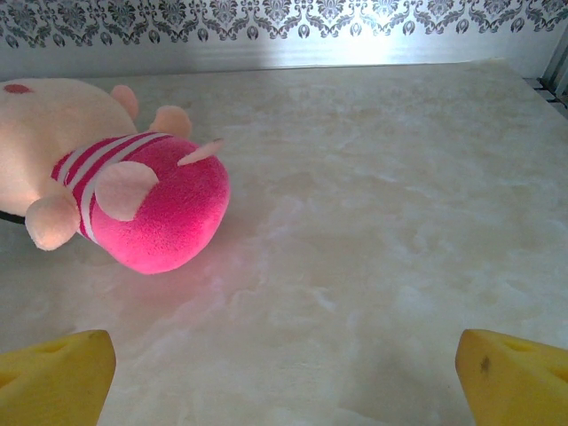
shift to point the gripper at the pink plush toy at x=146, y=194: left by 2.7 inches / up by 0.2 inches
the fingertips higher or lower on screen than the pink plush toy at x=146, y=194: lower
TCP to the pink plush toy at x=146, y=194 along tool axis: 3.7 inches
